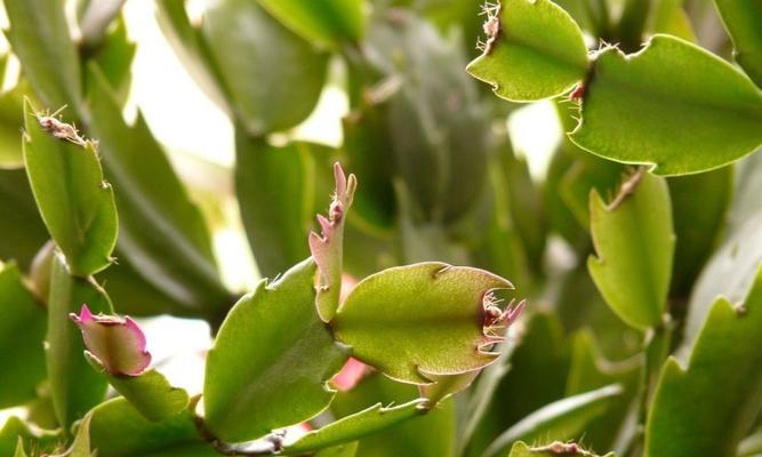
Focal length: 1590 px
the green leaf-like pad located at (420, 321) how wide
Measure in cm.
2.1
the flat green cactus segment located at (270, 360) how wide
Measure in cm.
2.4
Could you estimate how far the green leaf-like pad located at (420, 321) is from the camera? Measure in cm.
28.3
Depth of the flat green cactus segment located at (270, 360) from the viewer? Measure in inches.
11.6
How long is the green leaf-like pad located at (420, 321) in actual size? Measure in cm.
3.3
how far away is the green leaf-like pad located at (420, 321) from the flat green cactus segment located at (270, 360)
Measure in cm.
3.0
